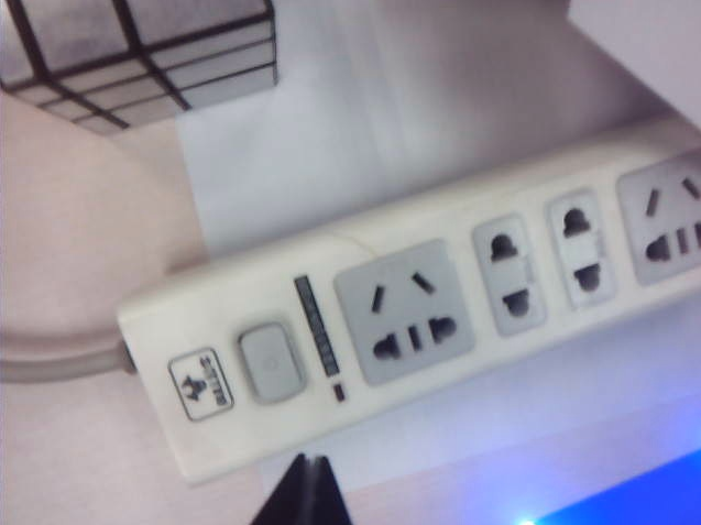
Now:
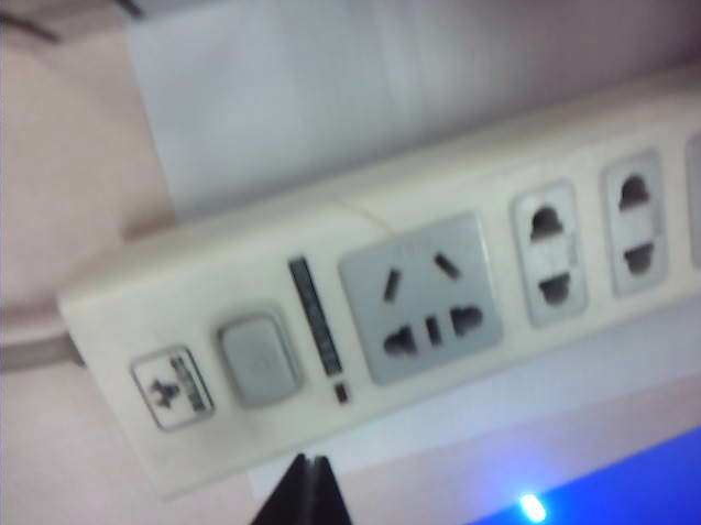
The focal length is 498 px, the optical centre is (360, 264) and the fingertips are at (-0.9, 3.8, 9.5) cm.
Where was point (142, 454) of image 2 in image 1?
[174, 441]
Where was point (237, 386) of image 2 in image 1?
[252, 384]
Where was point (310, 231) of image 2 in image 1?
[311, 255]
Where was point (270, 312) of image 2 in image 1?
[279, 321]
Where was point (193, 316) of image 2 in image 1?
[218, 324]
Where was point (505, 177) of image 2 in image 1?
[466, 212]
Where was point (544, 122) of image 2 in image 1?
[499, 172]
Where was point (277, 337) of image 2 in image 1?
[285, 342]
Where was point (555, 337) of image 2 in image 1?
[521, 345]
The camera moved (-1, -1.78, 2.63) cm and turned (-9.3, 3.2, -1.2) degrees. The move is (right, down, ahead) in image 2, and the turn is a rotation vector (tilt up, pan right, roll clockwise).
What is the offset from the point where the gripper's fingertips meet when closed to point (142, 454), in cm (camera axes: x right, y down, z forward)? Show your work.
In image 1: (174, 441)
Lens distortion: small
Without the rotation = (174, 441) rotated by (9.3, -3.2, 1.2) degrees = (147, 353)
Disparity in y = 353 - 454 = -101 px
Pixels from centre = 353 - 264 = 89 px
Depth = (focal length * move down - pixels from centre * move ahead) / disparity = (498 * (-1.78) - 89 * 2.63) / (-101) = (-886.44 - 234.07) / (-101) = -1120.51 / (-101) = 11.1 cm
Right of the camera = (x - centre x) * depth / focal length = (142 - 360) * 11.1 / 498 = -4.9 cm
Down from the camera = (y - centre y) * depth / focal length = (454 - 264) * 11.1 / 498 = 4.2 cm
Offset = (right, down, depth) - fingertips = (-4.9, 4.2, 11.1) - (-0.9, 3.8, 9.5) = (-4.0, 0.4, 1.6) cm
If I closed now, would that point be between the fingertips? maybe
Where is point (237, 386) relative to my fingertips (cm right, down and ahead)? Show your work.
In image 1: (252, 384)
Lens distortion: small
Without the rotation = (252, 384) rotated by (9.3, -3.2, 1.2) degrees = (224, 299)
Disparity in y = 299 - 386 = -87 px
Pixels from centre = 299 - 264 = 35 px
Depth = (focal length * move down - pixels from centre * move ahead) / disparity = (498 * (-1.78) - 35 * 2.63) / (-87) = (-886.44 - 92.05) / (-87) = -978.49 / (-87) = 11.2 cm
Right of the camera = (x - centre x) * depth / focal length = (237 - 360) * 11.2 / 498 = -2.8 cm
Down from the camera = (y - centre y) * depth / focal length = (386 - 264) * 11.2 / 498 = 2.7 cm
Offset = (right, down, depth) - fingertips = (-2.8, 2.7, 11.2) - (-0.9, 3.8, 9.5) = (-1.9, -1.1, 1.7) cm
If I closed now, would that point be between the fingertips? no
